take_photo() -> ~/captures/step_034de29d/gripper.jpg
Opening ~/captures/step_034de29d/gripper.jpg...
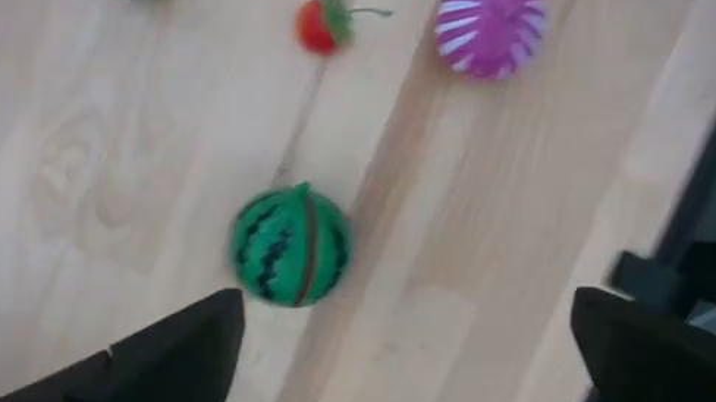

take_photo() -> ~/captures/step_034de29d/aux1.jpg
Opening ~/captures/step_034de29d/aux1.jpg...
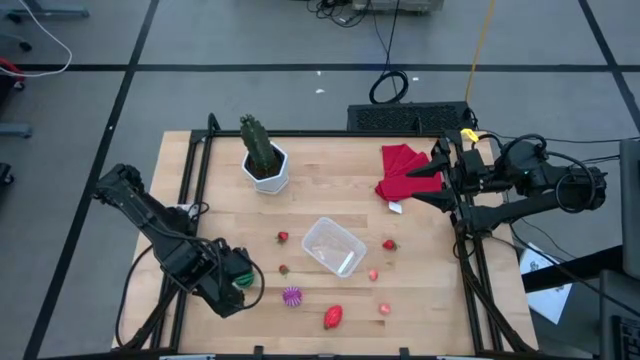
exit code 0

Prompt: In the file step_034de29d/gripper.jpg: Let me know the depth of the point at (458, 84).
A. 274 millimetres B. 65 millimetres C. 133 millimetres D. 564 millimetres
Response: A

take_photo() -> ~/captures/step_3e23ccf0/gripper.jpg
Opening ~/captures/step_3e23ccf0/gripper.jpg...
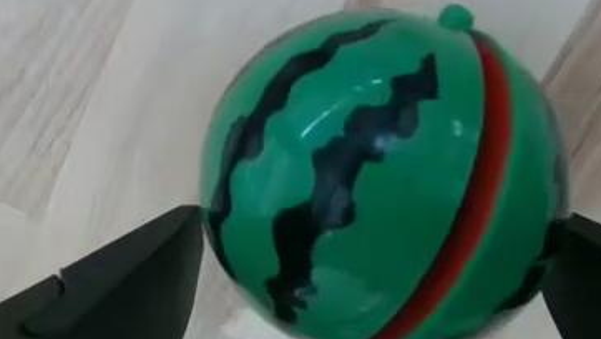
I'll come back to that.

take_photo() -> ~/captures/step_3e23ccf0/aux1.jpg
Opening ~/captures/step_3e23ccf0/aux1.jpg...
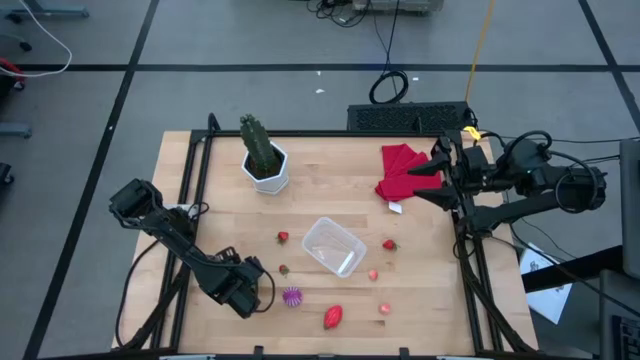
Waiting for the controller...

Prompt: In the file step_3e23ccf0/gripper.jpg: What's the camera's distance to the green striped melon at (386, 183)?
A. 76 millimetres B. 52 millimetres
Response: A

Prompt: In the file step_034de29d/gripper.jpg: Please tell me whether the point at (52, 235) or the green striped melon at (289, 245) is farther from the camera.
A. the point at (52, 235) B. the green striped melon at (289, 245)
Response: A

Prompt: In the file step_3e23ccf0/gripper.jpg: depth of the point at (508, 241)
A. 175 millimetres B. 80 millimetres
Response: B

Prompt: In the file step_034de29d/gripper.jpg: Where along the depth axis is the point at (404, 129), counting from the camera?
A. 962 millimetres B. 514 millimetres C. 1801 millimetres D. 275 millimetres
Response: D

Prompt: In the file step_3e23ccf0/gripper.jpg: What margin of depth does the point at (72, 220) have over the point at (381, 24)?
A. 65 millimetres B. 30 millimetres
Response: A

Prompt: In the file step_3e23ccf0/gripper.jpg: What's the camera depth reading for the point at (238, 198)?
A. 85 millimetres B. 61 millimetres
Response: A

